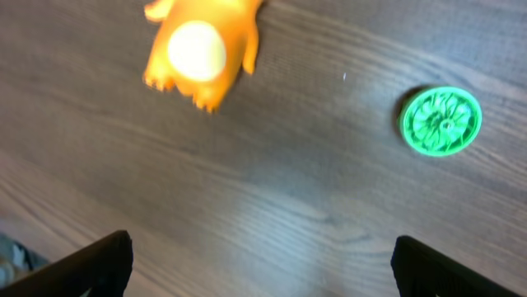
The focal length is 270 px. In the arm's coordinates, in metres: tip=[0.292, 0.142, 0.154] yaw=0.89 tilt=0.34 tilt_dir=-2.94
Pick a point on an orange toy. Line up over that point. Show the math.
Orange toy: at (206, 44)
Spot straight below the gripper: (310, 146)
Gap right in the image ≈ -0.065 m
Gap up in the image ≈ 0.081 m
Image right, in the arm's axes = (cos(yaw), sin(yaw)) = (cos(0.89), sin(0.89)) = (0.629, 0.777)
Image up, in the arm's axes = (-sin(yaw), cos(yaw)) = (-0.777, 0.629)
Move = gap right × image right + gap up × image up = -0.065 × (0.629, 0.777) + 0.081 × (-0.777, 0.629) = (-0.104, 0.000) m
Goal = tip + move = (0.292, 0.142) + (-0.104, 0.000) = (0.188, 0.142) m
Distance to move = √((-0.104)² + 0.000²) = 0.104 m
Lined up before the move (within 0.02 m)? 0.104 ≥ 0.02, so no
